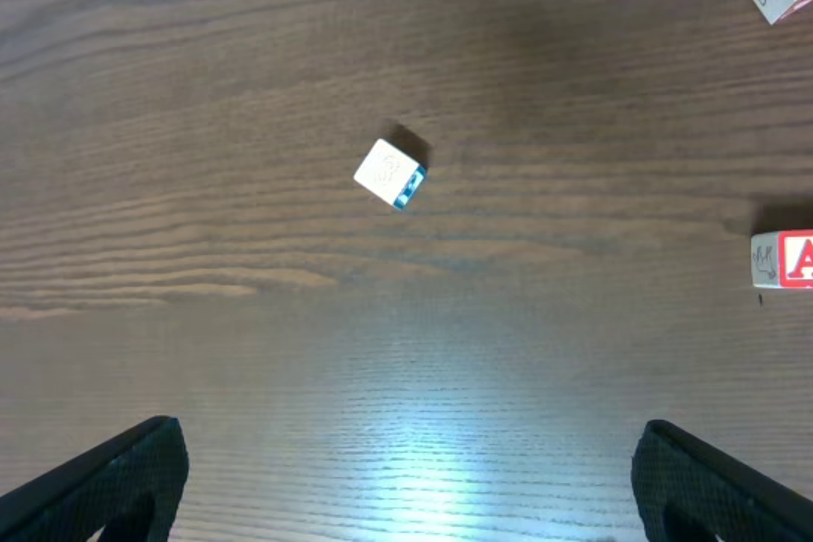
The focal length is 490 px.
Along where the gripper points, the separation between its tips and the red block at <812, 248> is 158 millimetres.
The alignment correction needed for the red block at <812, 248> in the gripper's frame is 209 millimetres to the right and 26 millimetres down.
